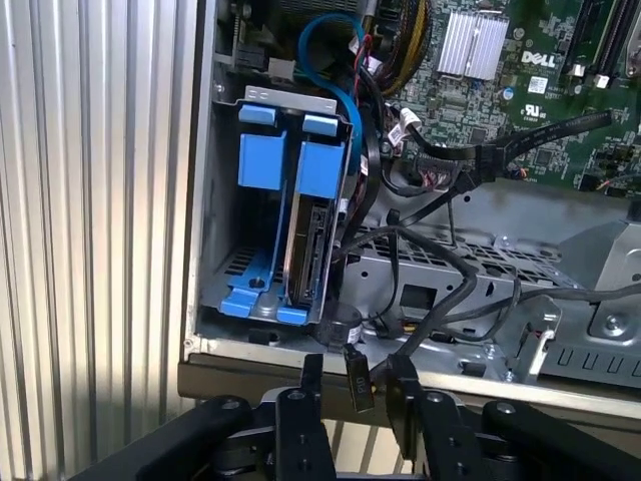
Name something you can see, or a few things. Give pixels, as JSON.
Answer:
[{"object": "black wire connector", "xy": [358, 379]}]

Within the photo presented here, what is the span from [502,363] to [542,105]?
204mm

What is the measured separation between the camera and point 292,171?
0.223 m

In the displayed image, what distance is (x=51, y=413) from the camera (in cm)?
43.6

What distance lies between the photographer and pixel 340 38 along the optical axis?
249 mm

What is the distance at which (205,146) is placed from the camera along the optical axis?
0.185 m

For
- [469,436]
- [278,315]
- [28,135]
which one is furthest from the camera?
[28,135]

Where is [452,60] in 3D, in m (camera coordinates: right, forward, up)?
(0.099, 0.297, 0.139)

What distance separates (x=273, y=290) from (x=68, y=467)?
40.9 cm

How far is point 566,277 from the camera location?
29.6 cm

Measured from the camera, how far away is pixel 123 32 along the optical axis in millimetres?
320

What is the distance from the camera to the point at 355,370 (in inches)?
6.49

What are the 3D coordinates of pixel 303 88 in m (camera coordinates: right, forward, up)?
(-0.011, 0.244, 0.096)

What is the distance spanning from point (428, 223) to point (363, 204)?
127mm

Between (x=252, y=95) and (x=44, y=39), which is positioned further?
(x=44, y=39)

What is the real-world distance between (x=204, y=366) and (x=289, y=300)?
5.9cm

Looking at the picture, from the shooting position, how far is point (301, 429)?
0.302 feet

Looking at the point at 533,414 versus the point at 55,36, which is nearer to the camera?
the point at 533,414
